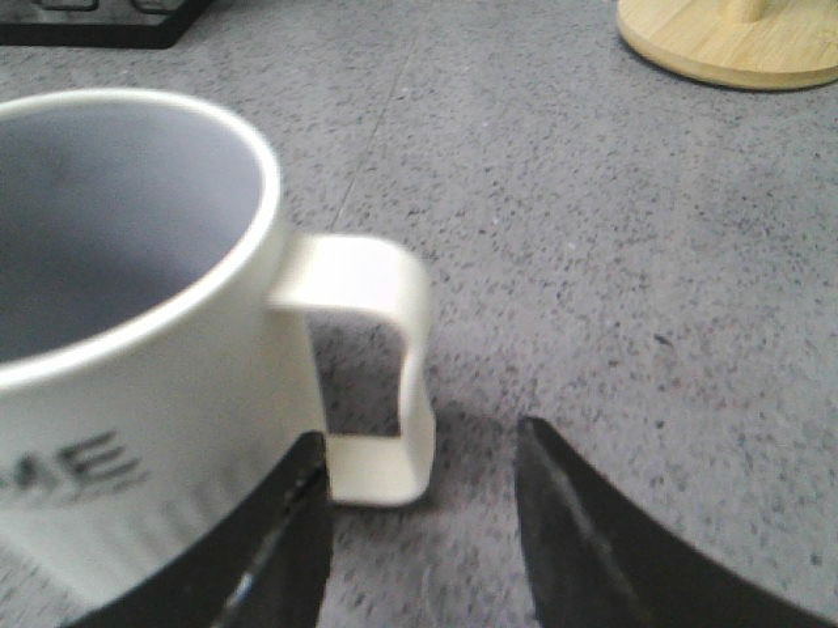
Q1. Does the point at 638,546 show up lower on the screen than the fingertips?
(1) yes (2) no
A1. (1) yes

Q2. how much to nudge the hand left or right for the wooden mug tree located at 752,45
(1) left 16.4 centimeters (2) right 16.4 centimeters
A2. (2) right 16.4 centimeters

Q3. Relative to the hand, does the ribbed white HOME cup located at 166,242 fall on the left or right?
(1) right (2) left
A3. (2) left

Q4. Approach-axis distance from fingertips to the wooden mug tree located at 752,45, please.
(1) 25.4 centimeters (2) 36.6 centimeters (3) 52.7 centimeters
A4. (1) 25.4 centimeters

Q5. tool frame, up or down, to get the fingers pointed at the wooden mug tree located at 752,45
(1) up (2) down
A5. (1) up

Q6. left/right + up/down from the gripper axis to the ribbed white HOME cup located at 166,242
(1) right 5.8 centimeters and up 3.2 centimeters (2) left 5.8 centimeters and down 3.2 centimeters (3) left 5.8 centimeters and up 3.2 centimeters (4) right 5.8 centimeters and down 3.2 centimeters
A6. (3) left 5.8 centimeters and up 3.2 centimeters

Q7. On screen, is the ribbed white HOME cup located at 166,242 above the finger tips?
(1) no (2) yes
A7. (2) yes

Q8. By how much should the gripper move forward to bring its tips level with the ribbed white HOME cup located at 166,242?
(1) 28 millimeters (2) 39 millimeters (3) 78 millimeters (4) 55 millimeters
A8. (2) 39 millimeters

